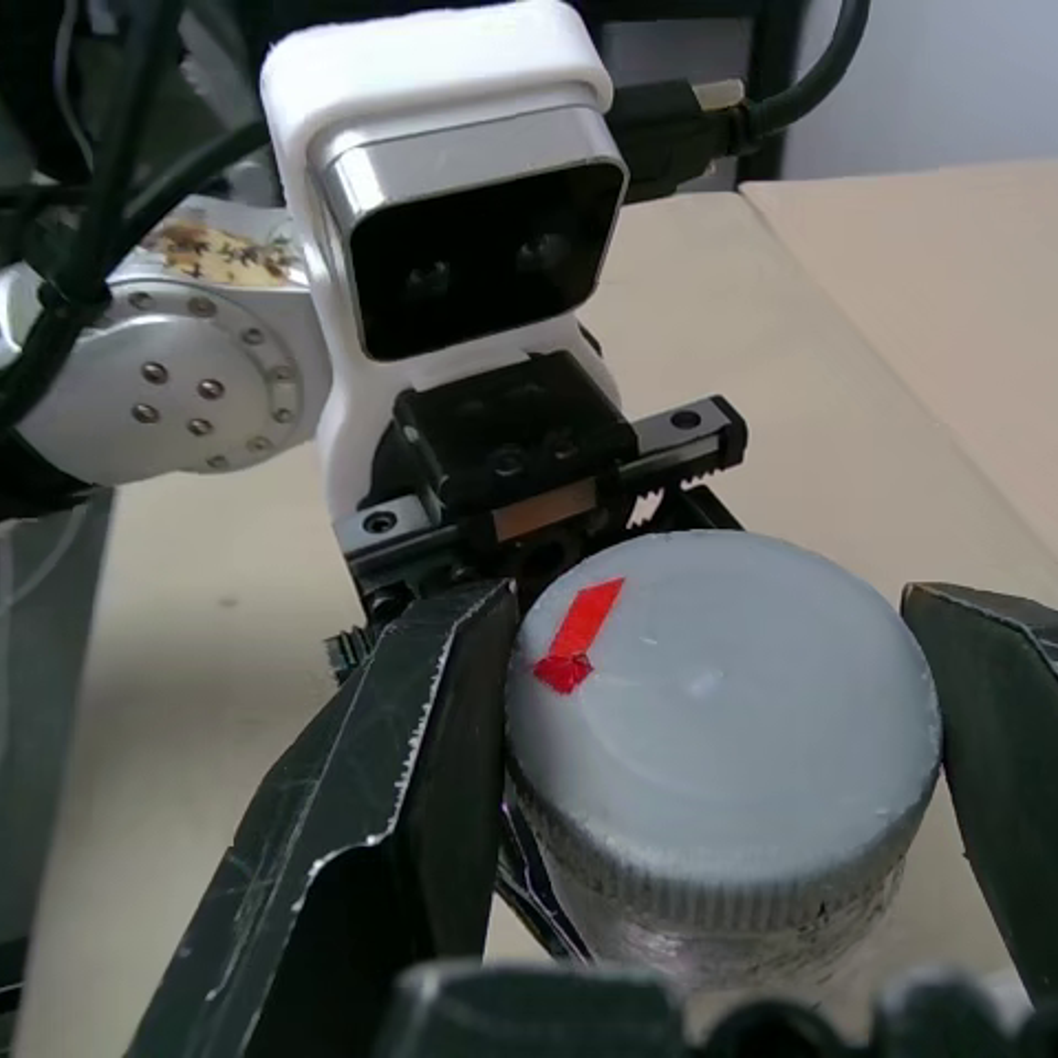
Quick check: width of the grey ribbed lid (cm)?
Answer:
4.3 centimeters
